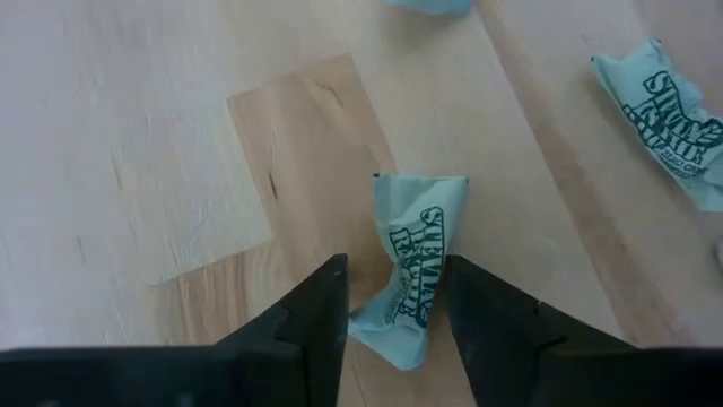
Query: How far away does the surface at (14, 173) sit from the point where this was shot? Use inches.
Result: 4.7 inches
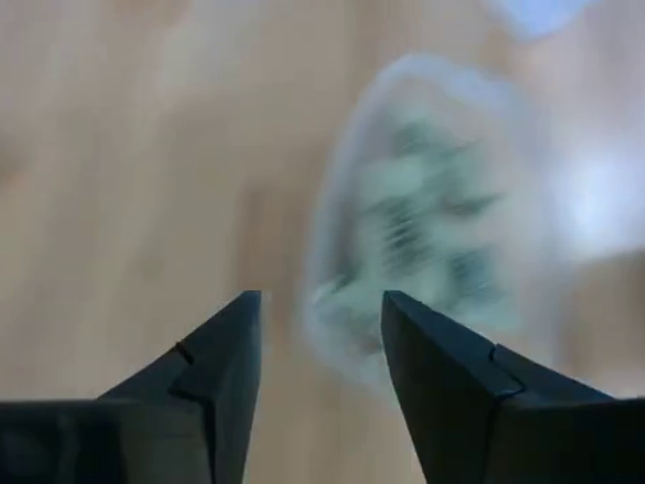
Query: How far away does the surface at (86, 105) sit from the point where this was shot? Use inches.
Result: 7.2 inches
